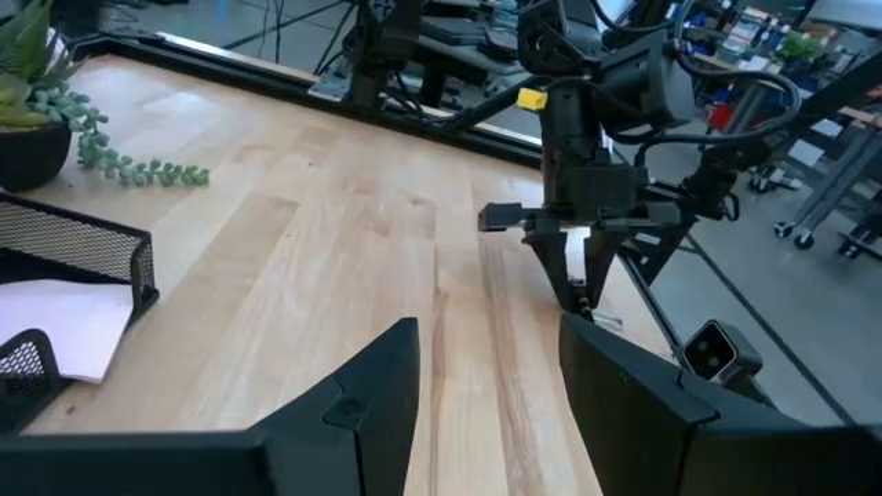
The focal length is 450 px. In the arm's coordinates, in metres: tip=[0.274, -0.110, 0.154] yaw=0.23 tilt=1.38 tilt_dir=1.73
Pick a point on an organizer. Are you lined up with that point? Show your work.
Organizer: pixel (62, 245)
Going straight down, the gripper lands: below the picture
Offset right in the picture ≈ -0.220 m
Offset up in the picture ≈ 0.158 m
Picture right, in the arm's axes = (cos(yaw), sin(yaw)) = (cos(0.23), sin(0.23)) = (0.974, 0.228)
Picture up, in the arm's axes = (-sin(yaw), cos(yaw)) = (-0.228, 0.974)
Move = offset right * picture right + offset up * picture up = -0.220 * (0.974, 0.228) + 0.158 * (-0.228, 0.974) = (-0.250, 0.104) m
Target = tip + move = (0.274, -0.110) + (-0.250, 0.104) = (0.024, -0.006) m
Length of the move = sqrt((-0.250)^2 + 0.104^2) = 0.271 m
Lined up (within 0.02 m)? 0.271 >= 0.02, so no
